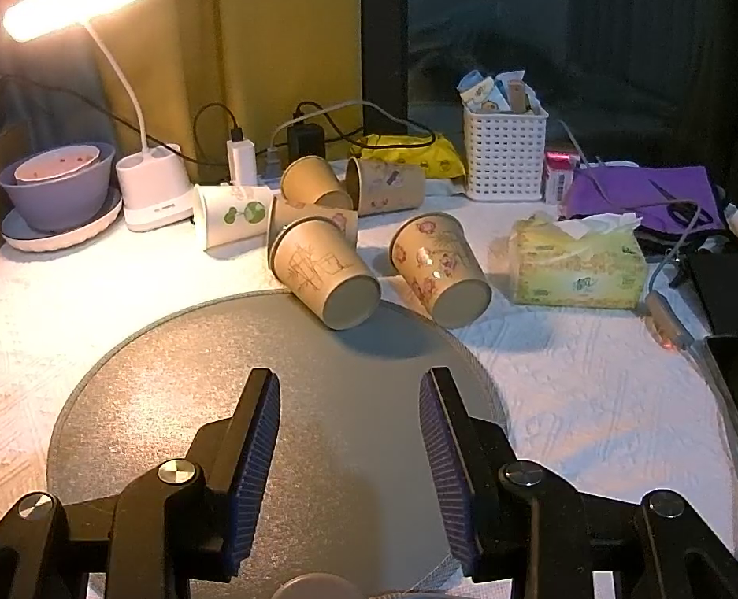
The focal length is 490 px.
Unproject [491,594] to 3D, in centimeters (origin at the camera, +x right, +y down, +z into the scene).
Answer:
(6.5, 15.6, 21.5)

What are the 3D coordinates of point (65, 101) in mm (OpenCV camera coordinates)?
(-418, -265, 532)

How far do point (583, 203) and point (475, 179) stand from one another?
0.462 feet

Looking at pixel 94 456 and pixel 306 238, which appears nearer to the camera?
pixel 94 456

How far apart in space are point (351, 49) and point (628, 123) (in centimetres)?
58.6

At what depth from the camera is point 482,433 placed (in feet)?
0.320

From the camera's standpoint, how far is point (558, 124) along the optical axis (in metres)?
0.563

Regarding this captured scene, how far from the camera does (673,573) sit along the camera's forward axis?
54 mm

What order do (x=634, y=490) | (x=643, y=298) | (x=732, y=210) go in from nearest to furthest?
(x=634, y=490) < (x=643, y=298) < (x=732, y=210)

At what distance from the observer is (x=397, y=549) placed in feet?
0.786

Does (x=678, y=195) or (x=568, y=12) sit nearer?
(x=678, y=195)

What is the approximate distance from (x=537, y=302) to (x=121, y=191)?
529mm

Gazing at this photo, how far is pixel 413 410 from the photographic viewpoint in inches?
12.72

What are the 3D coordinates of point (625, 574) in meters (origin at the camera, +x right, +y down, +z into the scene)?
(0.045, 0.050, 0.067)

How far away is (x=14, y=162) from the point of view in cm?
53.5

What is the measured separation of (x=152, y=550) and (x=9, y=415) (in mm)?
350

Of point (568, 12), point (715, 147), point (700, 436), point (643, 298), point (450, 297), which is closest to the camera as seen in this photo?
point (700, 436)

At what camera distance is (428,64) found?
648 millimetres

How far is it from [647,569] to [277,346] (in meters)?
0.343

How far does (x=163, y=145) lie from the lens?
571mm

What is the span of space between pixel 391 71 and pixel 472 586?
620 mm

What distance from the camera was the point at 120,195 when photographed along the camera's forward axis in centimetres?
57.6

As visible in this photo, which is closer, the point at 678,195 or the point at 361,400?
the point at 361,400
